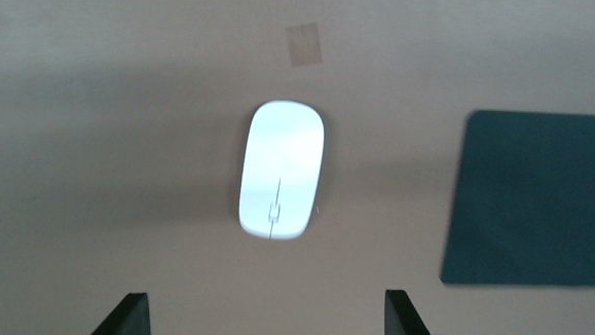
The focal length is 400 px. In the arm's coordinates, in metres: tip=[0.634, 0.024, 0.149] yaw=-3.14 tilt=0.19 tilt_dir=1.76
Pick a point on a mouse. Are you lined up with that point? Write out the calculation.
Mouse: pixel (282, 169)
Spot straight below the gripper: (273, 171)
Error right in the picture ~ 0.007 m
Error up in the picture ~ 0.002 m
Picture right, in the arm's axes = (cos(yaw), sin(yaw)) = (cos(-3.14), sin(-3.14)) = (-1.000, -0.002)
Picture up, in the arm's axes = (-sin(yaw), cos(yaw)) = (0.002, -1.000)
Move = error right * picture right + error up * picture up = 0.007 * (-1.000, -0.002) + 0.002 * (0.002, -1.000) = (-0.007, -0.002) m
New position = tip + move = (0.634, 0.024) + (-0.007, -0.002) = (0.627, 0.022) m
Length of the move = sqrt((-0.007)**2 + (-0.002)**2) = 0.007 m
Lined up (within 0.02 m)? 0.007 < 0.02, so yes
